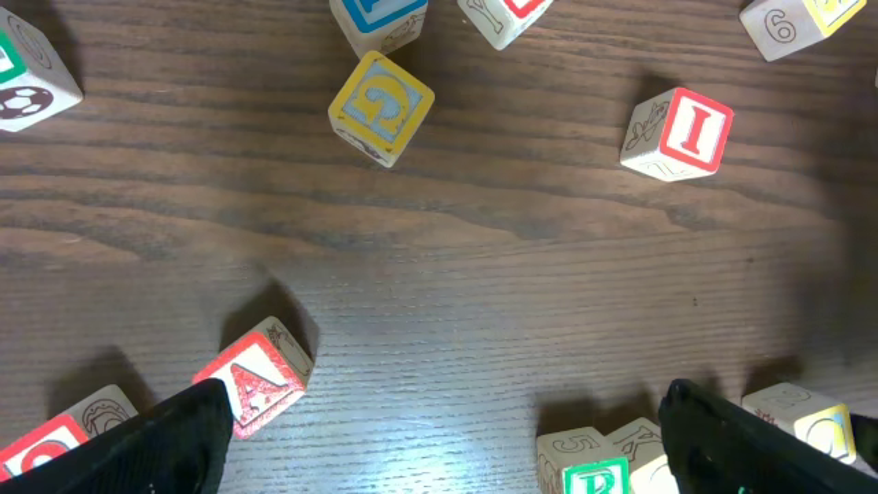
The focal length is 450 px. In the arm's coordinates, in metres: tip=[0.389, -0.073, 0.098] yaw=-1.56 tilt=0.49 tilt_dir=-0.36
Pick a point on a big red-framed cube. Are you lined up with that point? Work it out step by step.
Big red-framed cube: at (59, 434)
Going straight down, the gripper lands at: (395, 322)
Gap right in the image ≈ -0.117 m
Gap up in the image ≈ -0.032 m
Image right, in the arm's axes = (cos(yaw), sin(yaw)) = (cos(-1.56), sin(-1.56)) = (0.011, -1.000)
Image up, in the arm's axes = (-sin(yaw), cos(yaw)) = (1.000, 0.011)
Move = gap right · image right + gap up · image up = -0.117 · (0.011, -1.000) + (-0.032) · (1.000, 0.011) = (-0.033, 0.117) m
Target = tip + move = (0.389, -0.073) + (-0.033, 0.117) = (0.356, 0.044) m
Distance to move = √((-0.033)² + 0.117²) = 0.122 m
Lined up (within 0.02 m)? 0.122 ≥ 0.02, so no
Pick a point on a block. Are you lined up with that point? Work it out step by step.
Block: at (382, 103)
Going straight down, the gripper lands at: (395, 322)
Gap right in the image ≈ -0.009 m
Gap up in the image ≈ 0.087 m
Image right, in the arm's axes = (cos(yaw), sin(yaw)) = (cos(-1.56), sin(-1.56)) = (0.011, -1.000)
Image up, in the arm's axes = (-sin(yaw), cos(yaw)) = (1.000, 0.011)
Move = gap right · image right + gap up · image up = -0.009 · (0.011, -1.000) + 0.087 · (1.000, 0.011) = (0.087, 0.010) m
Target = tip + move = (0.389, -0.073) + (0.087, 0.010) = (0.476, -0.063) m
Distance to move = √(0.087² + 0.010²) = 0.088 m
Lined up (within 0.02 m)? 0.088 ≥ 0.02, so no
